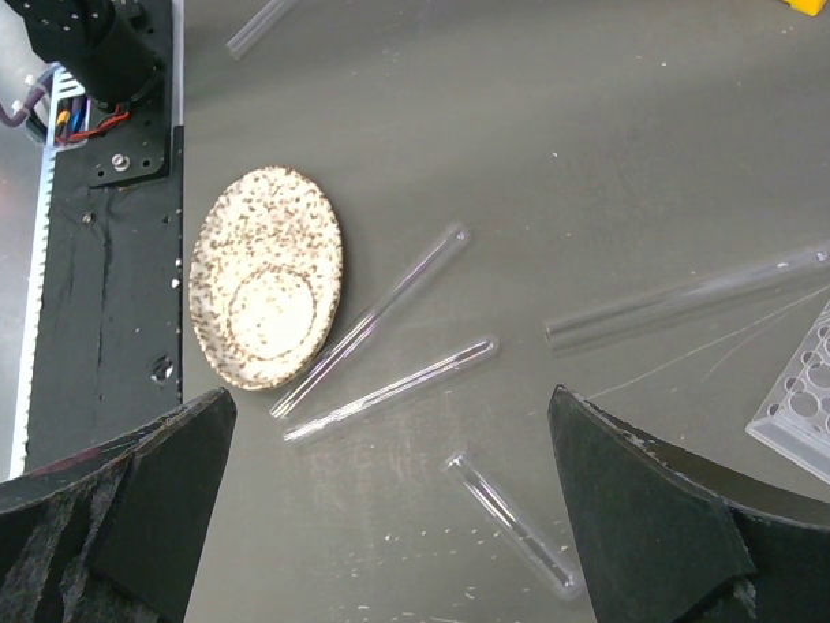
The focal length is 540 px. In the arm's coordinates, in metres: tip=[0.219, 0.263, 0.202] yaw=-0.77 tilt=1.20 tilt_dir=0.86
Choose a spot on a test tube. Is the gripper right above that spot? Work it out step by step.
Test tube: pixel (545, 559)
Where the gripper would land: (438, 464)
Gap right in the picture ≈ 0.060 m
Gap up in the picture ≈ -0.055 m
Picture right, in the arm's axes = (cos(yaw), sin(yaw)) = (cos(-0.77), sin(-0.77)) = (0.718, -0.696)
Picture up, in the arm's axes = (-sin(yaw), cos(yaw)) = (0.696, 0.718)
Move = gap right × picture right + gap up × picture up = 0.060 × (0.718, -0.696) + (-0.055) × (0.696, 0.718) = (0.005, -0.081) m
Target = tip + move = (0.219, 0.263) + (0.005, -0.081) = (0.224, 0.182) m
Distance to move = √(0.005² + (-0.081)²) = 0.081 m
Lined up (within 0.02 m)? 0.081 ≥ 0.02, so no
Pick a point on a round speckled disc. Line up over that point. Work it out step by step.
Round speckled disc: pixel (265, 279)
Where the gripper would land: (438, 464)
Gap right in the picture ≈ -0.120 m
Gap up in the picture ≈ 0.128 m
Picture right, in the arm's axes = (cos(yaw), sin(yaw)) = (cos(-0.77), sin(-0.77)) = (0.718, -0.696)
Picture up, in the arm's axes = (-sin(yaw), cos(yaw)) = (0.696, 0.718)
Move = gap right × picture right + gap up × picture up = -0.120 × (0.718, -0.696) + 0.128 × (0.696, 0.718) = (0.003, 0.175) m
Target = tip + move = (0.219, 0.263) + (0.003, 0.175) = (0.222, 0.438) m
Distance to move = √(0.003² + 0.175²) = 0.175 m
Lined up before the move (within 0.02 m)? 0.175 ≥ 0.02, so no
